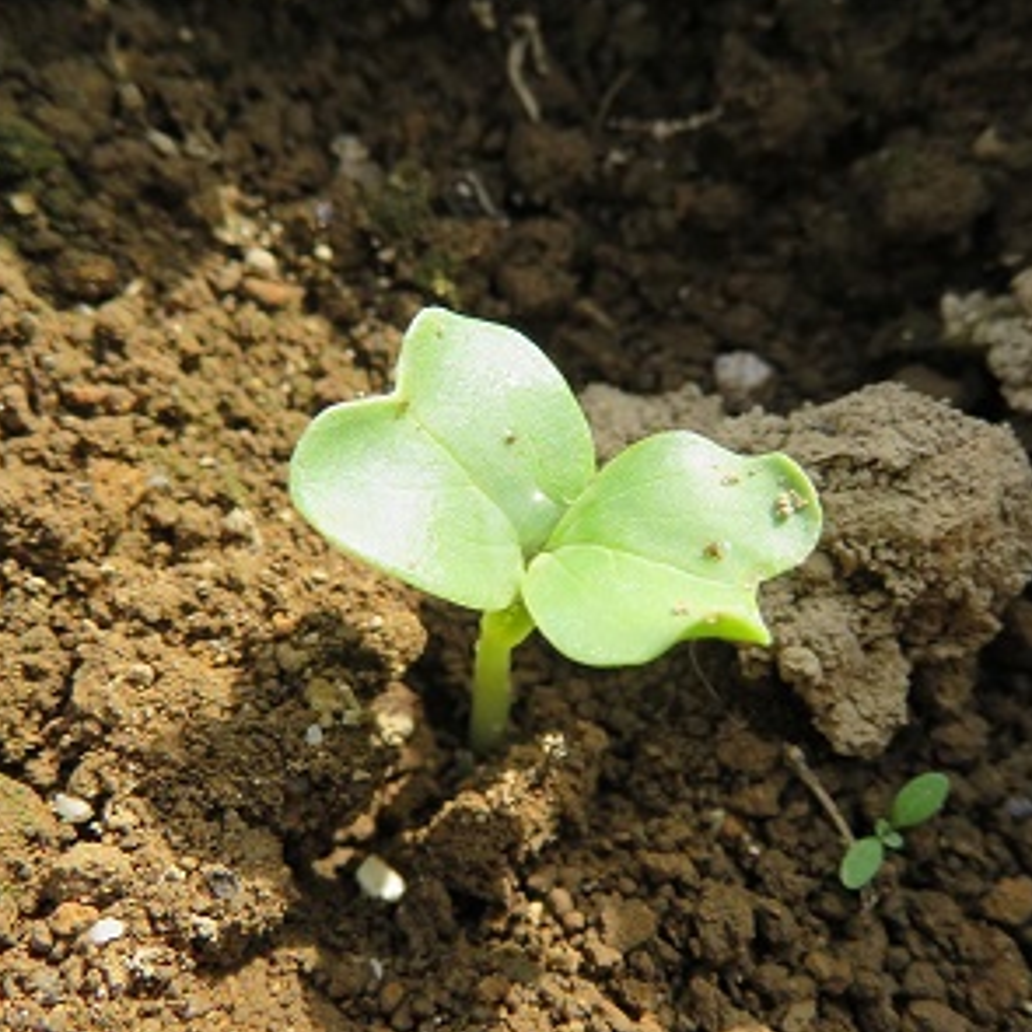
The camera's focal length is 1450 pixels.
**The green leaf at pixel <449, 463> width (meters)? Answer in JSON.**
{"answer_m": 0.027}

**How broad is the green sprout at pixel <543, 512> (meters)? Answer in JSON.**
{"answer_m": 0.047}

**Can you estimate how wide the green plant stalk at pixel <495, 673> actually is (meters)? Answer in JSON.**
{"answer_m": 0.004}

**How far off is the green plant stalk at pixel <495, 673> from whoever took this picture (meters)? Answer in JSON.**
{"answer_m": 0.155}

